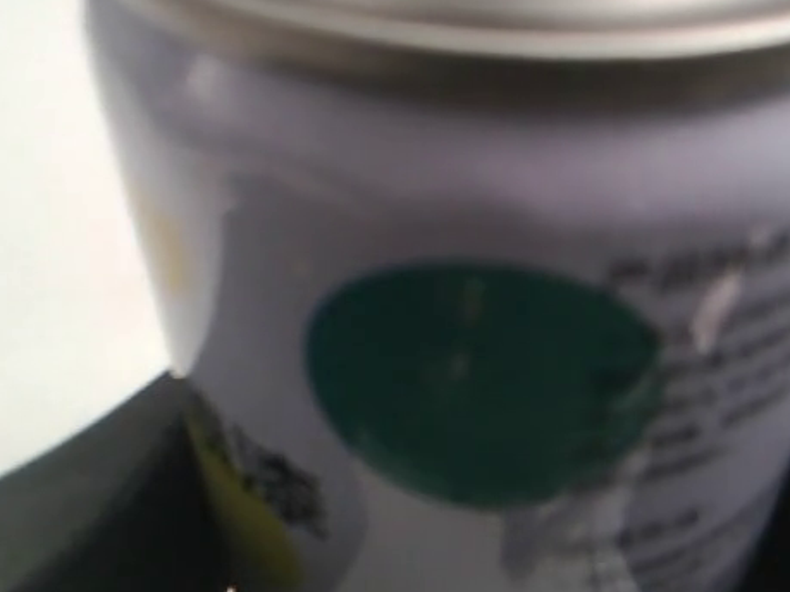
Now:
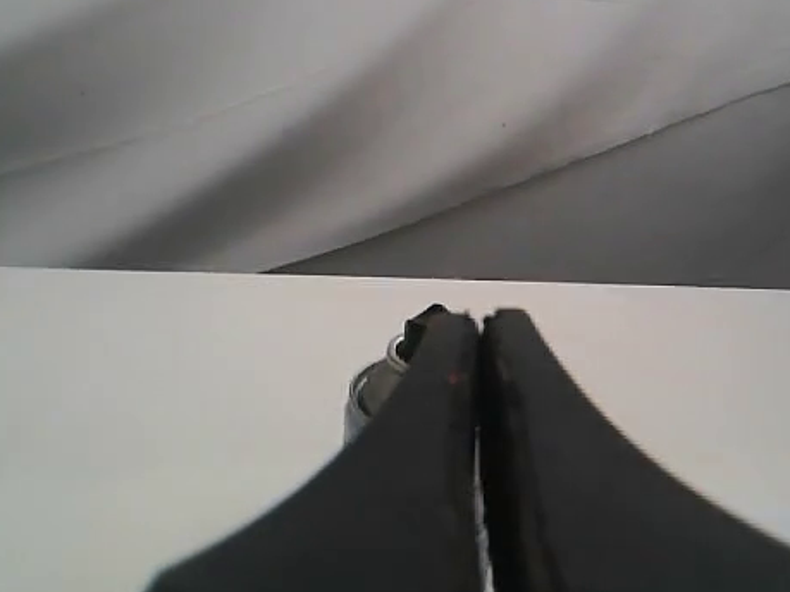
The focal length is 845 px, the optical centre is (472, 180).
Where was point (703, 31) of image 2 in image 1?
out of view
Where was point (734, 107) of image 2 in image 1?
out of view
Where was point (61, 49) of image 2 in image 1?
out of view
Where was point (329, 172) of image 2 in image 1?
out of view
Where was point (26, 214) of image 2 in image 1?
out of view
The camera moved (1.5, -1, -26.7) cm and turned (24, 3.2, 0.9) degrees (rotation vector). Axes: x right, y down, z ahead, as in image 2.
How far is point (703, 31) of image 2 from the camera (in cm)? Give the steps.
Match in image 1: out of view, so can't triangulate
Depth ≈ 95.7 cm
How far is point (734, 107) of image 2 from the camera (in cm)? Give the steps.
Match in image 1: out of view, so can't triangulate
Depth ≈ 99.7 cm
